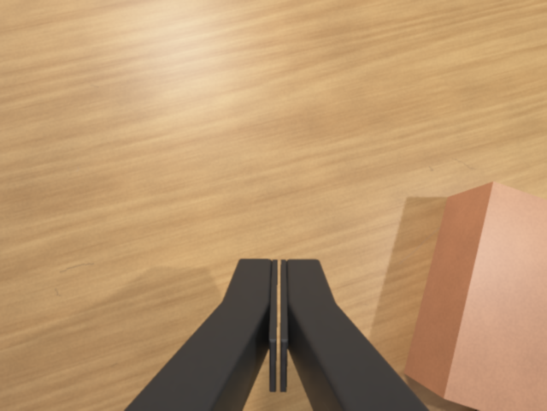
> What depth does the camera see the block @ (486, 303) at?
About 0.117 metres.
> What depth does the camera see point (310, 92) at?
About 0.152 metres.
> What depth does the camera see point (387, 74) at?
About 0.156 metres.
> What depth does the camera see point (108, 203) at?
About 0.139 metres.
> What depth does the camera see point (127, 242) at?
About 0.137 metres.
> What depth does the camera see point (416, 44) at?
About 0.159 metres.
